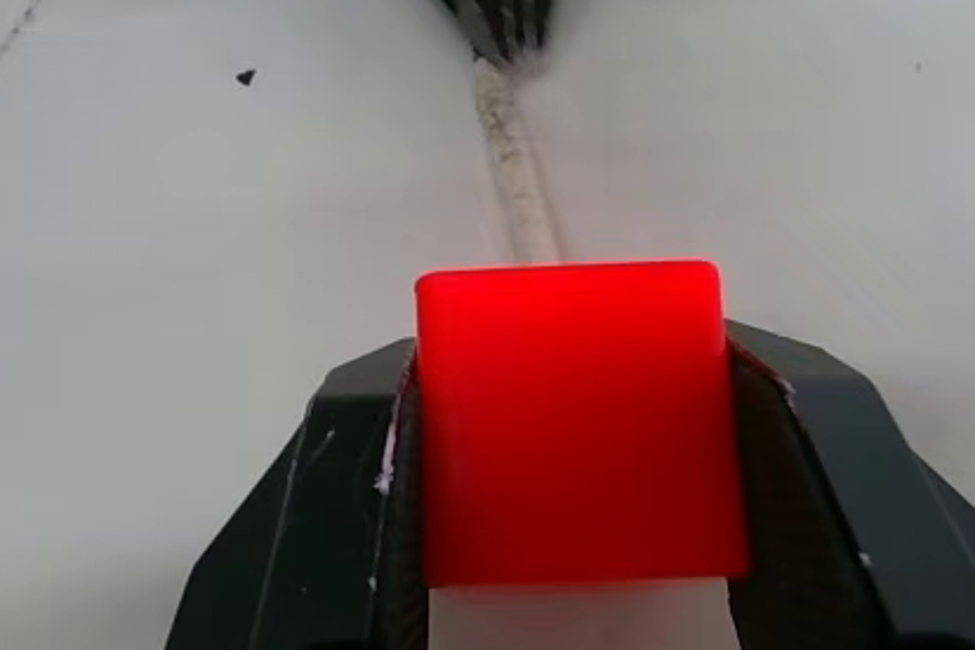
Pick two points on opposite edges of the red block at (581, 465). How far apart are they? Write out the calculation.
True span ≈ 2.8 cm
Edges: (575, 267), (586, 583)
Apparent span = sqrt((586 - 575)^2 + (583 - 267)^2) = 316 px
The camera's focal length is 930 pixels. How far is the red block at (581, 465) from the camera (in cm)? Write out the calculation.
Depth = focal length * true span / apparent span = 930 * 2.8 / 316 = 8.2 cm
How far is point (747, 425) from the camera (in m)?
0.080
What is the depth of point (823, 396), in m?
0.073
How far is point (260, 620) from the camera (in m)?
0.061
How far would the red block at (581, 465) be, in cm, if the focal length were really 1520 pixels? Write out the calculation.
Depth = focal length * true span / apparent span = 1520 * 2.8 / 316 = 13.5 cm
